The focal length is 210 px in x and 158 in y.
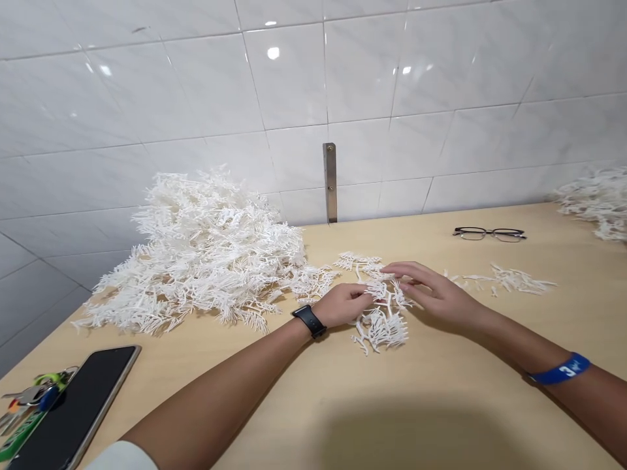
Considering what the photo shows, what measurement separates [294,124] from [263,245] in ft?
1.27

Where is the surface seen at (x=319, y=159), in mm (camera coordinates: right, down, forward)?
(14, -265, 558)

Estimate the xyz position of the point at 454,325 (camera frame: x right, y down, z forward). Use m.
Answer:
(0.189, 0.163, 0.288)

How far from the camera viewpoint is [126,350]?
31.4 centimetres

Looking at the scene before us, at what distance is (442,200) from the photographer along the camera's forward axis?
70.5 centimetres

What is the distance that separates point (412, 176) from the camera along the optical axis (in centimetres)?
62.8

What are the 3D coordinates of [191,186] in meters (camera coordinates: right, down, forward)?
(-0.245, -0.128, 0.403)

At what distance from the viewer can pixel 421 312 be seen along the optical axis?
31.3 centimetres

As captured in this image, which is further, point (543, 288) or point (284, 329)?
point (543, 288)

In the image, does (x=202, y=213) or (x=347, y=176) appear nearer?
(x=202, y=213)

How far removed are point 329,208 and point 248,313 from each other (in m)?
0.46

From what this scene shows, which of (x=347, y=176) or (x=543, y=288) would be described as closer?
(x=543, y=288)

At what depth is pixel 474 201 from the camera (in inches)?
28.49

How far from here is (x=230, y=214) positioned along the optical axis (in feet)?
1.18

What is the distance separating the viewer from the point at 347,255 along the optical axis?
488 millimetres

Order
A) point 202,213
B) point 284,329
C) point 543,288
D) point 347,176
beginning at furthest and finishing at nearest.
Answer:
point 347,176, point 543,288, point 202,213, point 284,329

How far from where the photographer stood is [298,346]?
0.28 meters

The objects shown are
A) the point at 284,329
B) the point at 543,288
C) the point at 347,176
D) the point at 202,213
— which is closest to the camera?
the point at 284,329

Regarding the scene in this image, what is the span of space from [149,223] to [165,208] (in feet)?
0.15

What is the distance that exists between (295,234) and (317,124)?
35.1cm

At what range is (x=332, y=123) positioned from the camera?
0.50m

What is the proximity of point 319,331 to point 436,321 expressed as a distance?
0.17 metres

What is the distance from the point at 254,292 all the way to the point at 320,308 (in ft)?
0.48
